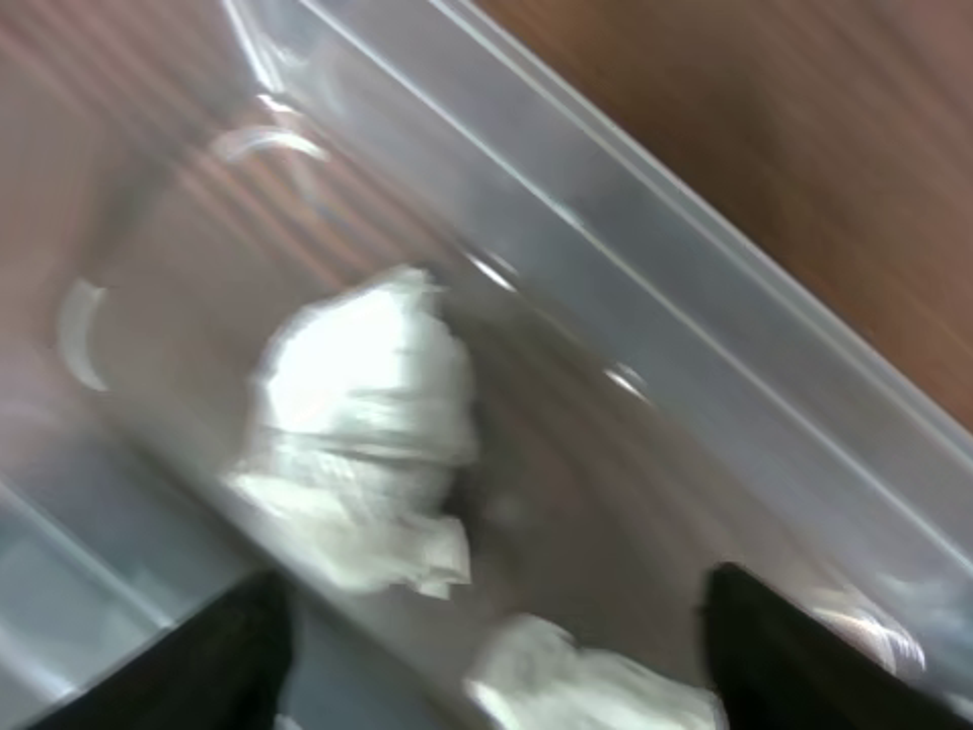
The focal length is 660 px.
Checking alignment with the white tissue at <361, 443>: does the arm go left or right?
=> left
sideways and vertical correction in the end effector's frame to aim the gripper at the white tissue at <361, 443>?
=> 3.3 centimetres left / 2.1 centimetres down
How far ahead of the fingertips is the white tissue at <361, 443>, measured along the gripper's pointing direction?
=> ~7.3 centimetres
